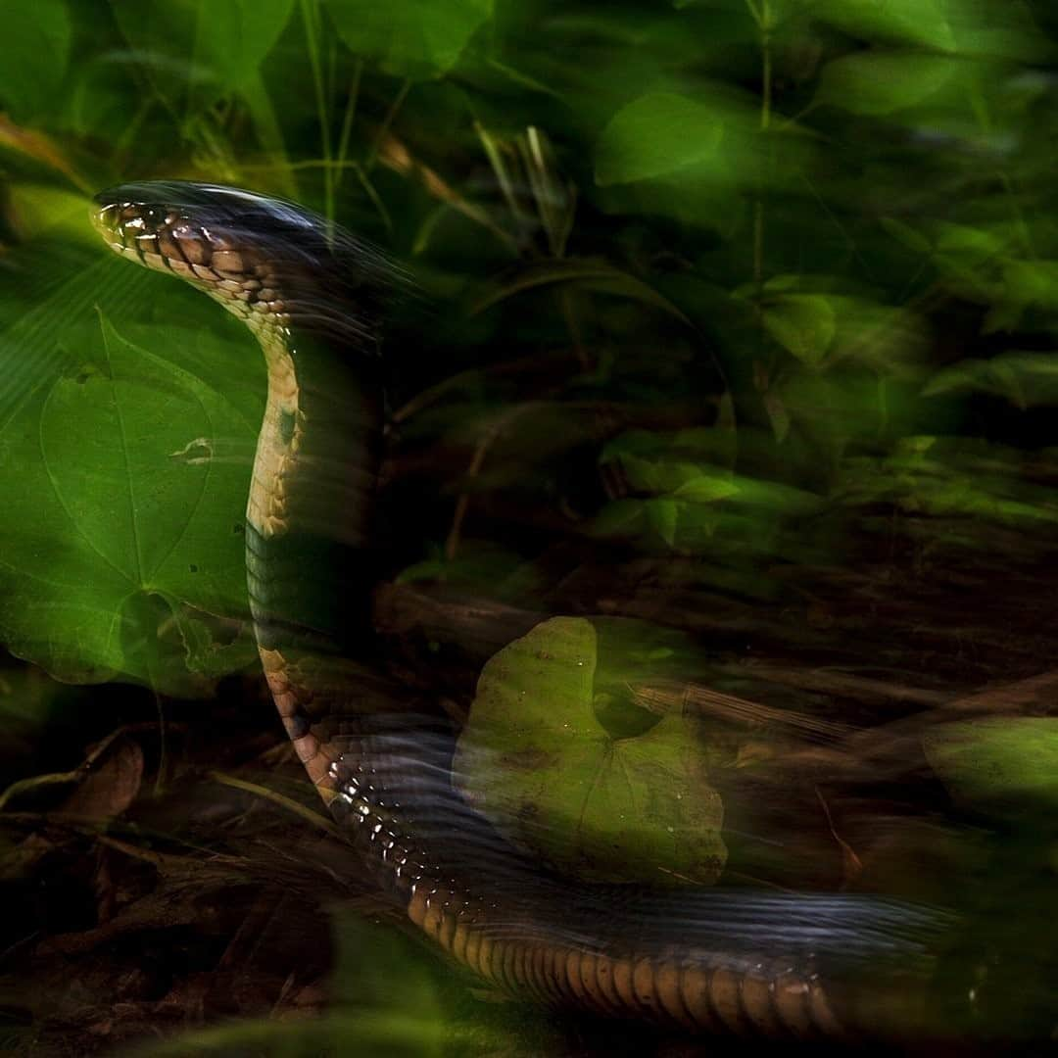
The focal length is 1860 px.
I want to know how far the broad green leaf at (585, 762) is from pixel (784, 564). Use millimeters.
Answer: 126
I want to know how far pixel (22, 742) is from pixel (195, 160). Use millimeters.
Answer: 189
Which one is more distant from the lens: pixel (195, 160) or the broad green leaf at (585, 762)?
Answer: pixel (195, 160)
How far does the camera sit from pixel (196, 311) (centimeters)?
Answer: 53.3
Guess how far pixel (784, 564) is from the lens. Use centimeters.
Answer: 55.4
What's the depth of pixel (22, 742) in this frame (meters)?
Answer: 0.523
